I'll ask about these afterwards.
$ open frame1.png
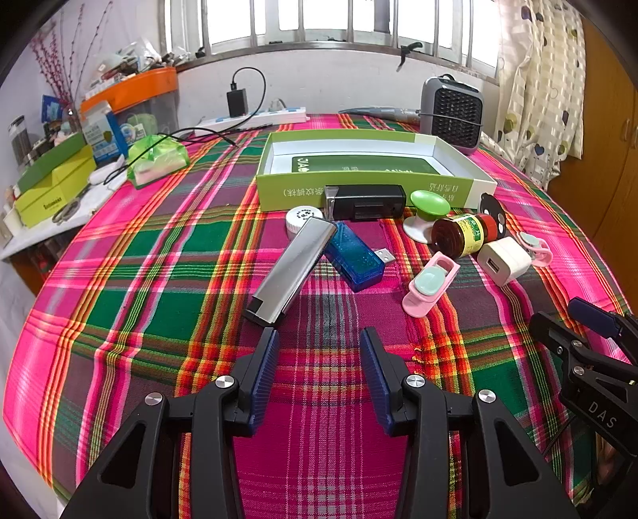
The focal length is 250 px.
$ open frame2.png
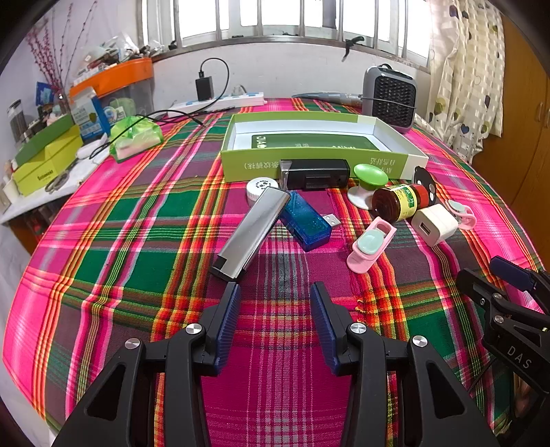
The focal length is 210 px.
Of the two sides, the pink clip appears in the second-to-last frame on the right.
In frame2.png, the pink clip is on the right.
